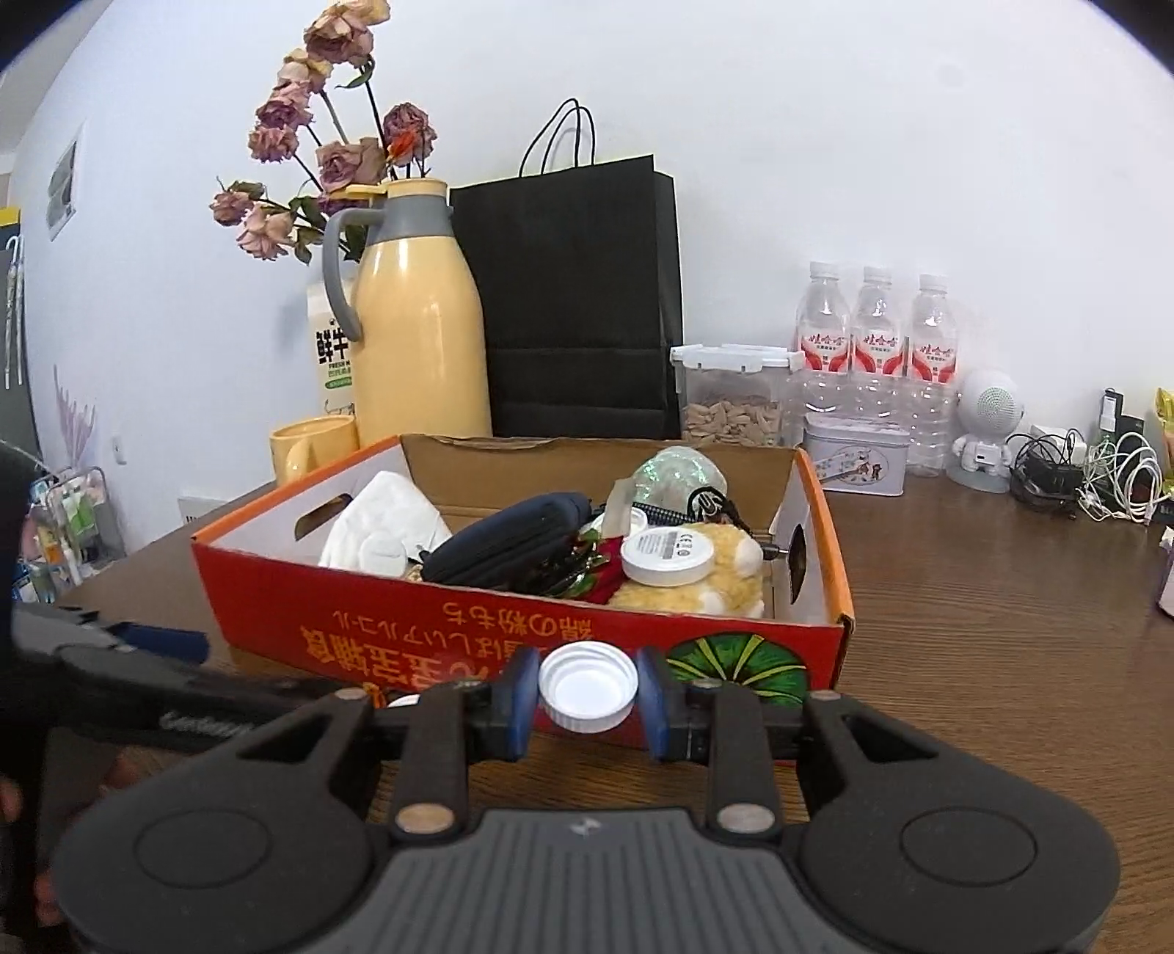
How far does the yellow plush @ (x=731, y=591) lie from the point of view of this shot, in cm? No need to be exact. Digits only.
24
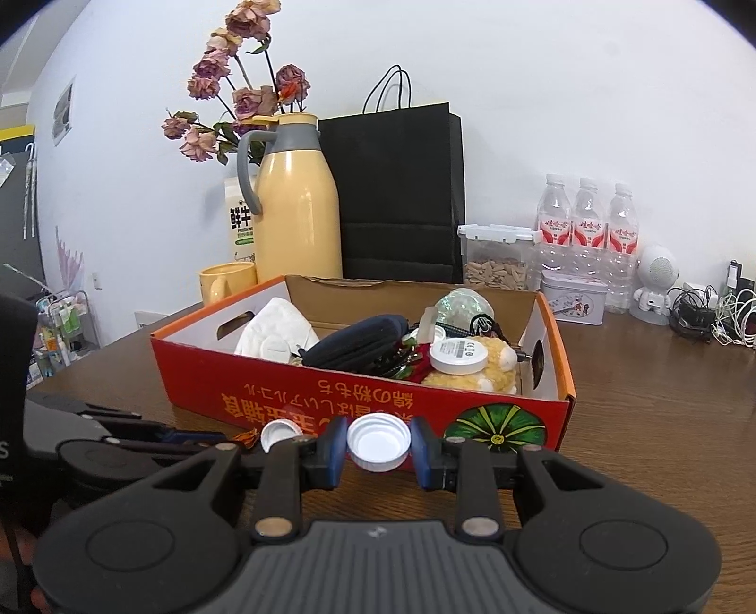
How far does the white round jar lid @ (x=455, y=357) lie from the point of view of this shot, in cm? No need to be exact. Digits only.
23
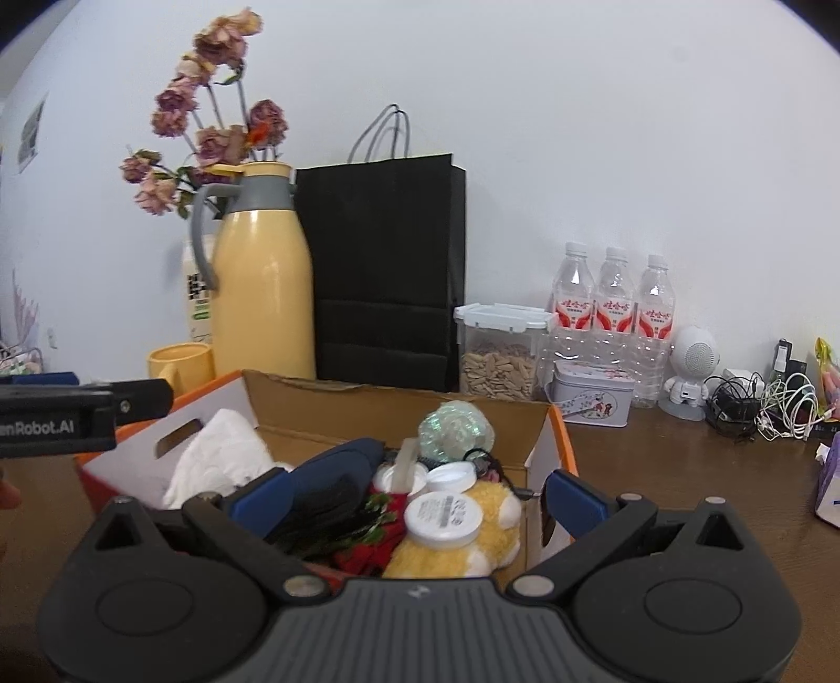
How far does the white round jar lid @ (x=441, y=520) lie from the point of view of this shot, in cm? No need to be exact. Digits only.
19
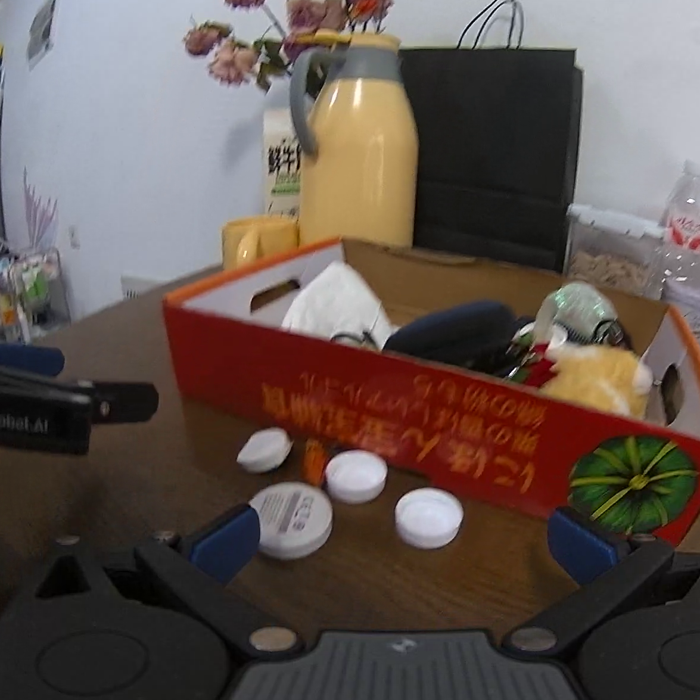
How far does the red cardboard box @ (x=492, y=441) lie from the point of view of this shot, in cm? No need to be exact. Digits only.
19
